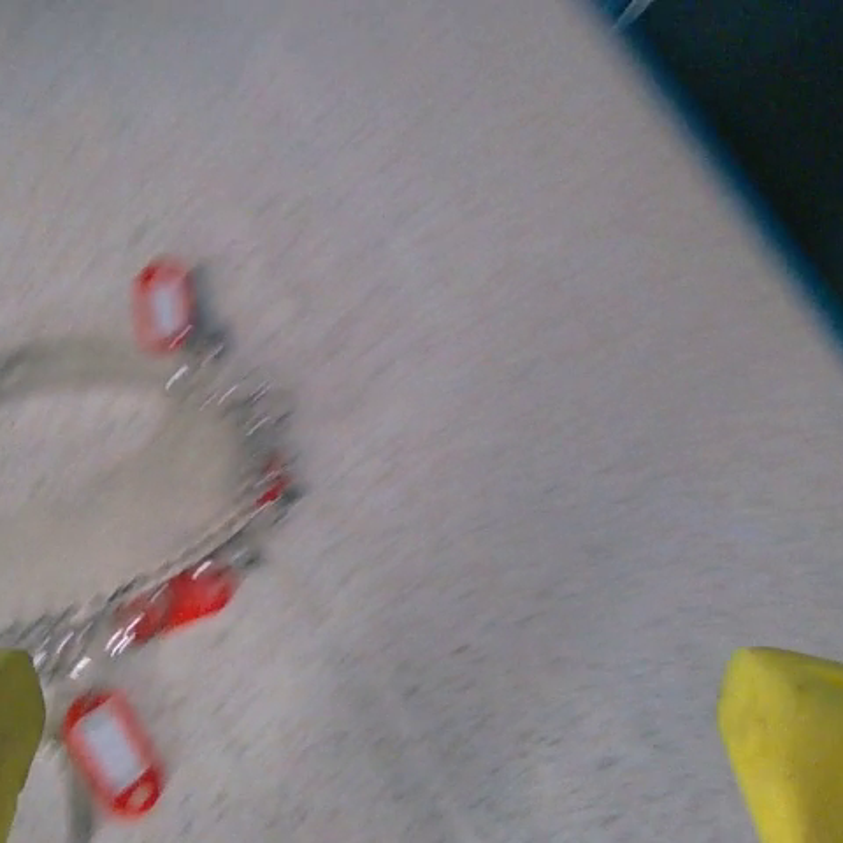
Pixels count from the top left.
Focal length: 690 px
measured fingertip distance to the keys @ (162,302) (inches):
10.9
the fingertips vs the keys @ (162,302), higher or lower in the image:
lower
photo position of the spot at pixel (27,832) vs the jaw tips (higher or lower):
lower
